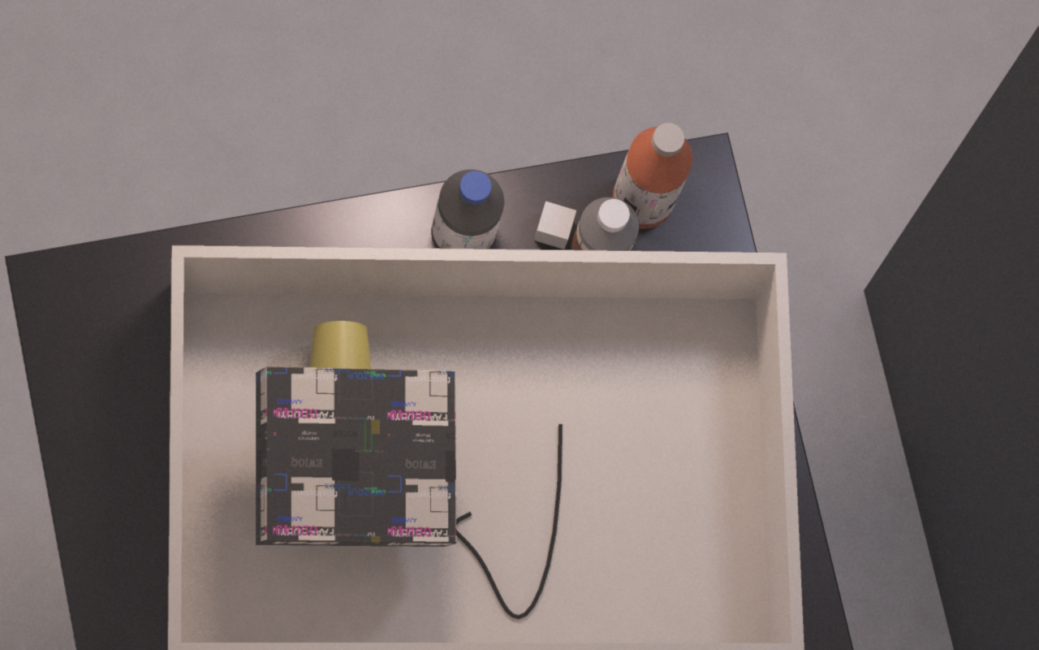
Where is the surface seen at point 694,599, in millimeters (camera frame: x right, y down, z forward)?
(172, 270, 3420)

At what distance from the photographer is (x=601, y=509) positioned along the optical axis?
3.437 metres

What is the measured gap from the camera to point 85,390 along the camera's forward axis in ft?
11.225

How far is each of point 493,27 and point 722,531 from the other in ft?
3.724

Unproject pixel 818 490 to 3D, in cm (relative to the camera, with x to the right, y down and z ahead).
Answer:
(36.7, 20.2, 425.8)

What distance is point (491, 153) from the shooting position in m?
4.341

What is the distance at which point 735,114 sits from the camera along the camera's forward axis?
172.81 inches

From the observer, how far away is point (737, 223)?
3.542 m

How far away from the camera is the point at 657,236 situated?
3529mm

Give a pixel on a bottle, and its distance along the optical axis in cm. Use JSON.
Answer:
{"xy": [654, 173], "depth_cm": 339.4}

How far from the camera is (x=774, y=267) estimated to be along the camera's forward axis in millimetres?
3408

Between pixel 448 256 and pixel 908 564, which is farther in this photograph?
pixel 908 564

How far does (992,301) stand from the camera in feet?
12.492

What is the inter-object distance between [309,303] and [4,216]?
89.8 cm

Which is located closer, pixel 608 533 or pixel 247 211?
pixel 608 533

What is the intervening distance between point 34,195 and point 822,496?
103.4 cm

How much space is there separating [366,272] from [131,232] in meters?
0.921
